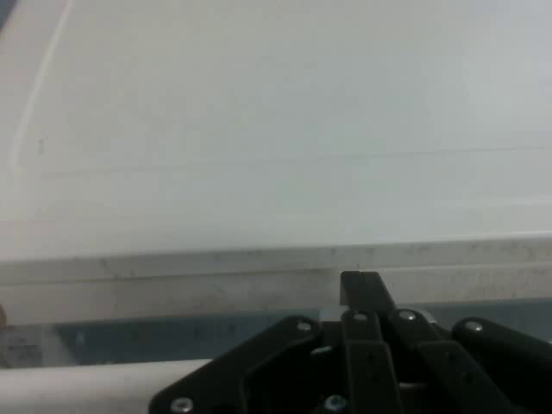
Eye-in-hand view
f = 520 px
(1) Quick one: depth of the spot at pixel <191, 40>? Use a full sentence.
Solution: The z-distance from the camera to the spot at pixel <191, 40> is 29 centimeters.
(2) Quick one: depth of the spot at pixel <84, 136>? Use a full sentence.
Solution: The z-distance from the camera to the spot at pixel <84, 136> is 24 centimeters.
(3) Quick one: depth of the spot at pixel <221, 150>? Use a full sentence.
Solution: The z-distance from the camera to the spot at pixel <221, 150> is 23 centimeters.
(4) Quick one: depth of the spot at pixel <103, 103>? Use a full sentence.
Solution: The z-distance from the camera to the spot at pixel <103, 103> is 26 centimeters.
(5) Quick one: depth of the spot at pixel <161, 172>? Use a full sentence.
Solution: The z-distance from the camera to the spot at pixel <161, 172> is 22 centimeters.
